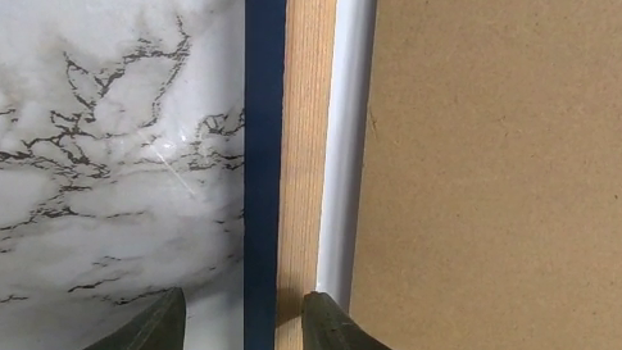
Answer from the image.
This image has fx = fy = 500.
- Test item: indicate whether the brown board @ (516, 248) is located left or right of the gripper.
- Right.
- Tell me the along-axis distance from the gripper's tips to the brown board @ (516, 248). (Unit: cm) Round it.
- ~3 cm.
